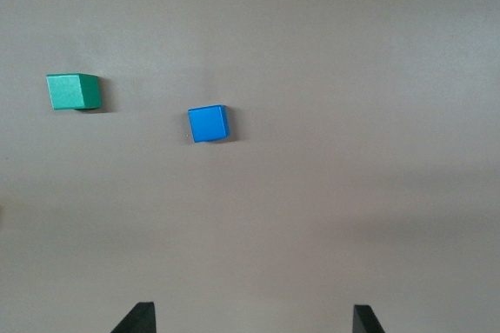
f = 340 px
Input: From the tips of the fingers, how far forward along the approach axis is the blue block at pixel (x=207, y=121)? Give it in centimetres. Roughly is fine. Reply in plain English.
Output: Around 35 cm forward.
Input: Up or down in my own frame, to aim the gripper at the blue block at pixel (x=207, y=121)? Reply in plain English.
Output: The gripper should go up.
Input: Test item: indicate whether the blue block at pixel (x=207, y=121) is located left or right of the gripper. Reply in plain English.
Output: Left!
